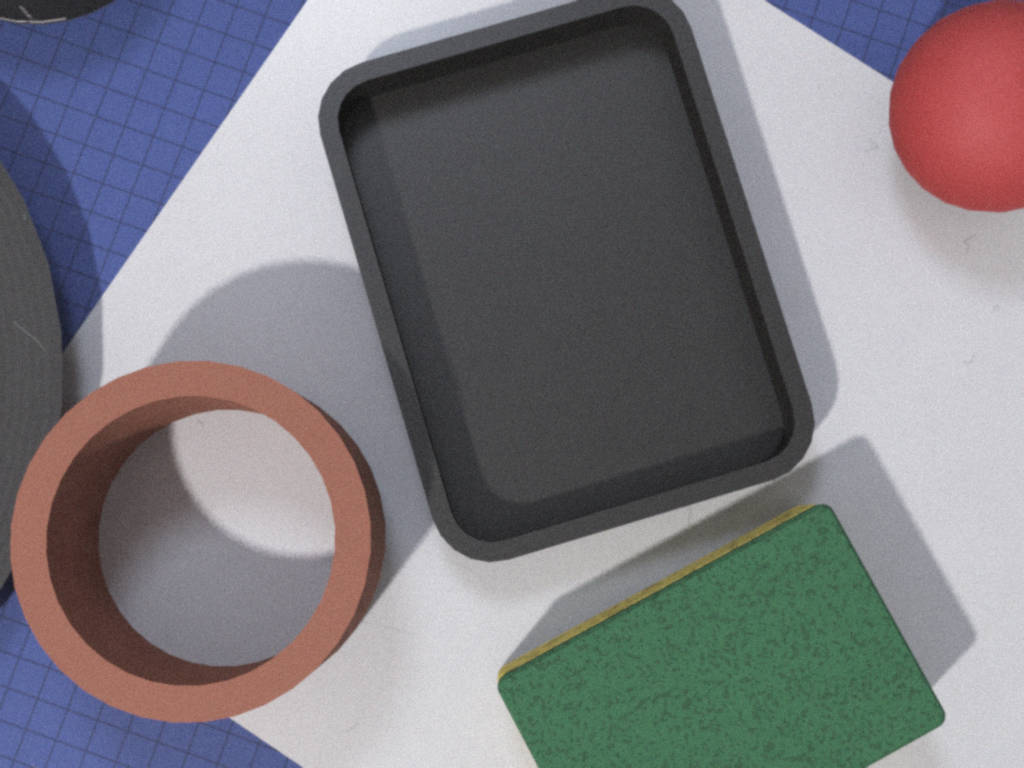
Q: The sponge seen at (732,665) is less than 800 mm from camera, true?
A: Yes
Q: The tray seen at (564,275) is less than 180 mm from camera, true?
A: No
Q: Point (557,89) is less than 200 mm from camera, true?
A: No
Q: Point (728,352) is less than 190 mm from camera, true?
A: No
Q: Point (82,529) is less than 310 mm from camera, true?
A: No
